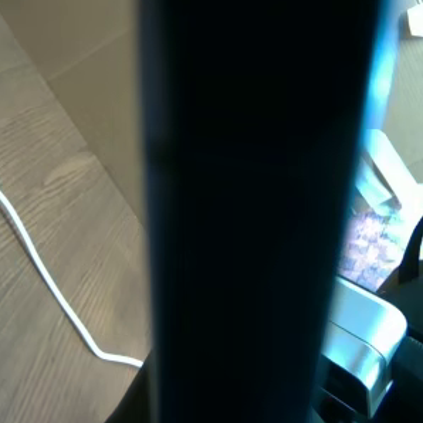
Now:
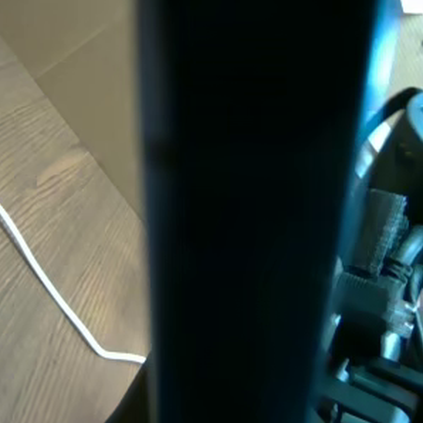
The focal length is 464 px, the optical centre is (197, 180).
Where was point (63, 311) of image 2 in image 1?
[63, 310]
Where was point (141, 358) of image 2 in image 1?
[138, 362]
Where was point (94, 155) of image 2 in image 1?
[100, 159]
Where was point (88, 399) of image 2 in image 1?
[84, 398]
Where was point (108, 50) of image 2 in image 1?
[121, 57]
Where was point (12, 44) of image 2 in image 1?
[26, 47]
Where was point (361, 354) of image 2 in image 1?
moved
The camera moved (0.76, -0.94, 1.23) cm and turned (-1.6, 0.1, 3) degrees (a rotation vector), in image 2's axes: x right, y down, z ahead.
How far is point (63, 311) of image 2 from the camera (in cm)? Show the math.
In image 1: (63, 310)
Lens distortion: small
Without the rotation = (63, 310) rotated by (1.6, -0.1, -3) degrees = (70, 303)
Shift in y = 303 - 311 = -8 px, too small to triangulate
Depth ≈ 69.0 cm
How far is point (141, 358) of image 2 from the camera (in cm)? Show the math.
In image 1: (138, 362)
Lens distortion: small
Without the rotation = (138, 362) rotated by (1.6, -0.1, -3) degrees = (147, 350)
Shift in y = 350 - 358 = -8 px, too small to triangulate
Depth ≈ 79.6 cm
